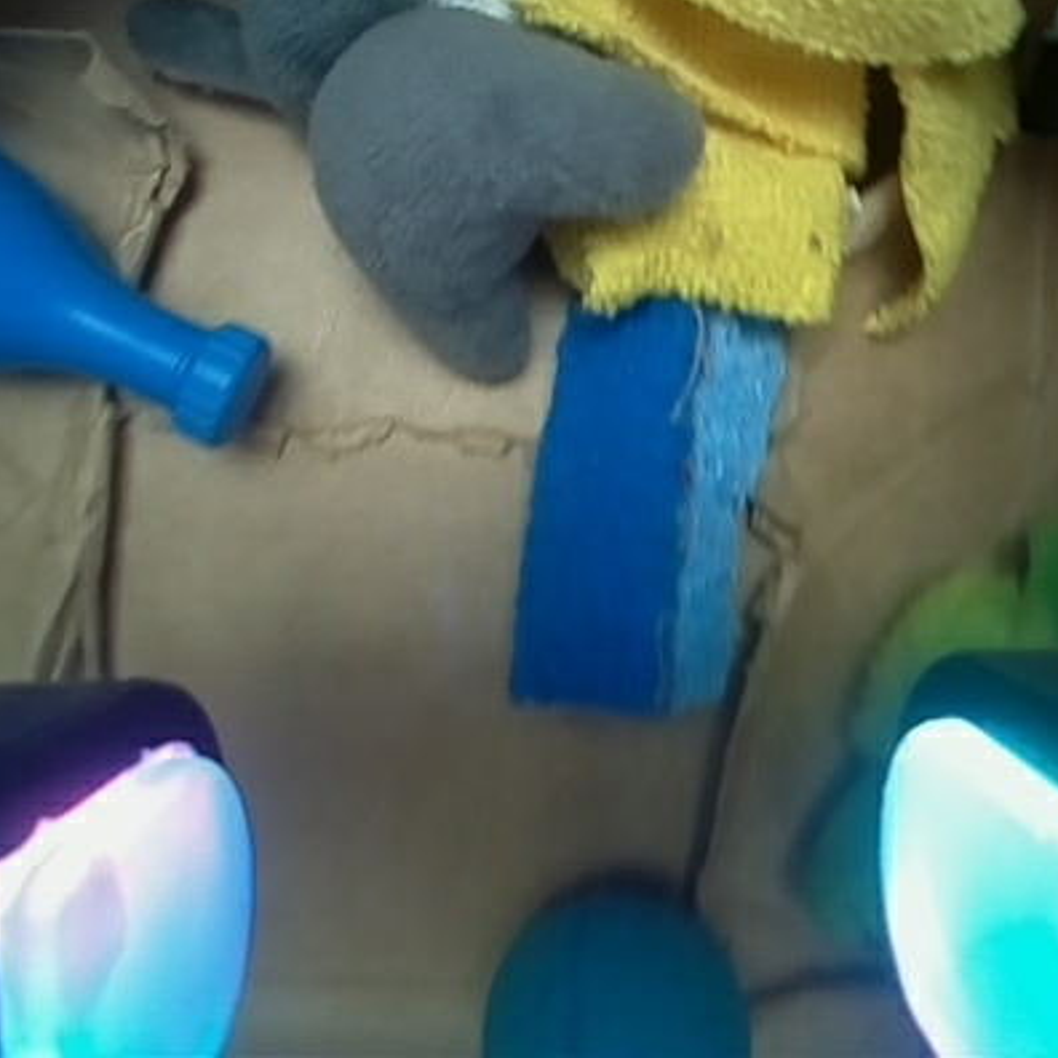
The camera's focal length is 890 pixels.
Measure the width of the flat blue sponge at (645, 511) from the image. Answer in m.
That'd be about 0.030 metres.
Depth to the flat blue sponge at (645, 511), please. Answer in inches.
4.7 inches, roughly.
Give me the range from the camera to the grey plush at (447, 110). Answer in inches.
3.9 inches from the camera.
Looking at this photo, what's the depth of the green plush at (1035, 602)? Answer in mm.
About 131 millimetres.
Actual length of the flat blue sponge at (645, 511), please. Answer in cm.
5.6 centimetres.
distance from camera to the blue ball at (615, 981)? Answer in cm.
It's about 11.9 centimetres away.
